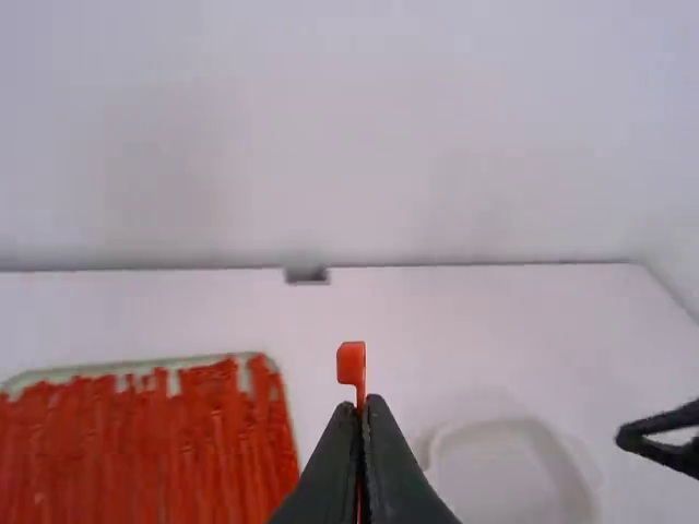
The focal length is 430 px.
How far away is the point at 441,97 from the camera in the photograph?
493 mm

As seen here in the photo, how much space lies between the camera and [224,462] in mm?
395

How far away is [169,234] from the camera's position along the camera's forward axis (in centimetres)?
51.9

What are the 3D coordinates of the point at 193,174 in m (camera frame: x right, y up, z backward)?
(-0.182, 0.101, -0.468)

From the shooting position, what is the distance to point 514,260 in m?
0.82

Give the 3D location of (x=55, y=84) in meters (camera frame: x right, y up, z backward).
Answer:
(-0.262, 0.157, -0.364)

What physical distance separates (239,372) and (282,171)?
23.4cm

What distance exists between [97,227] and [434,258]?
0.49 m

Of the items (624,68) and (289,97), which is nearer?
(289,97)

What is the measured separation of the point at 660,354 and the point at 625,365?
11.3 cm

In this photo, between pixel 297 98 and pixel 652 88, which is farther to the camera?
pixel 652 88

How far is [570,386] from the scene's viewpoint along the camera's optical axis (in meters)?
0.63

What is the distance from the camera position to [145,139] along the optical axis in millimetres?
422

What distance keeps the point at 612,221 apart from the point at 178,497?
844 mm

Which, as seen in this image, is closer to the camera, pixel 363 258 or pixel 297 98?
pixel 297 98

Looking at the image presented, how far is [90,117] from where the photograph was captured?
39.2 centimetres

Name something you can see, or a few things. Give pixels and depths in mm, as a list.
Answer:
- white dish [508,469]: 500 mm
- tray [131,369]: 431 mm

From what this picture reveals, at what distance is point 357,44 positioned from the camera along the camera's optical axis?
0.42 metres
